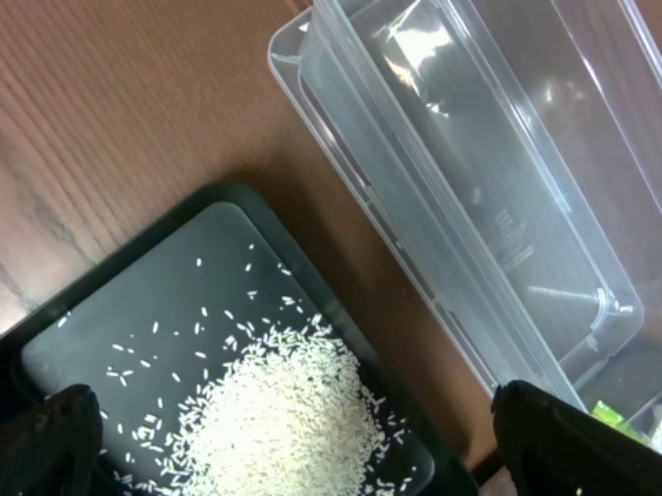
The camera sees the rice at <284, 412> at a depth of 29.1 centimetres.
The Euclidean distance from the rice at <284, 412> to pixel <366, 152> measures 17.7 centimetres.
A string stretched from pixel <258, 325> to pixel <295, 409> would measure 6.2 centimetres.
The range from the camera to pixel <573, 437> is 7.4 centimetres.
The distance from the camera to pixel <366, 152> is 28.8 centimetres.
